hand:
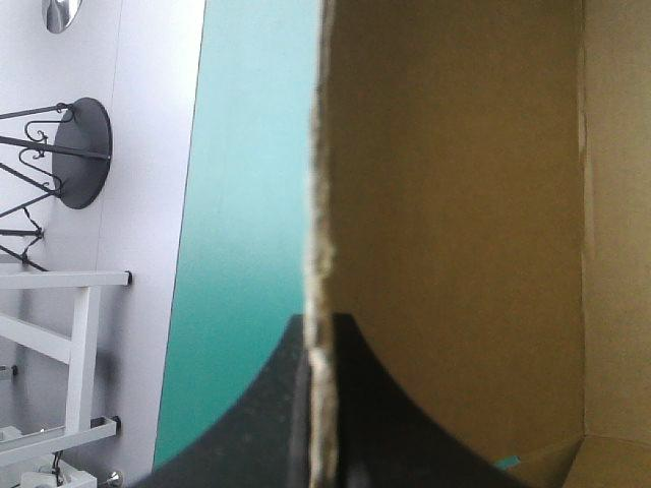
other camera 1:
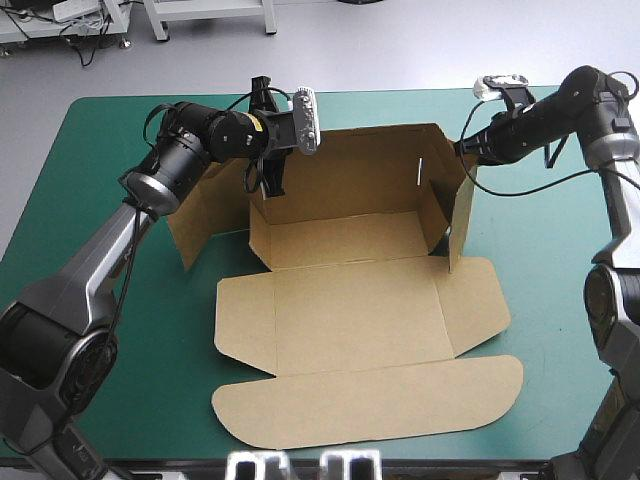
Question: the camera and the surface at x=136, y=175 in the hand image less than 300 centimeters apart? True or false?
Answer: true

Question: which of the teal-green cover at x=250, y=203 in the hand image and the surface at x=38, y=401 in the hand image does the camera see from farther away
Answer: surface at x=38, y=401 in the hand image

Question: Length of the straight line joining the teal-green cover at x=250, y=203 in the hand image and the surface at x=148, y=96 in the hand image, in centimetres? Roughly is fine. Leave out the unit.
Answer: 158

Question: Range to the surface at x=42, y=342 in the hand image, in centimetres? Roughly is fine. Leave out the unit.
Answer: 190

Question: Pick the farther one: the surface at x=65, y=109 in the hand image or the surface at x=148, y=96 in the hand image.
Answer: surface at x=65, y=109 in the hand image

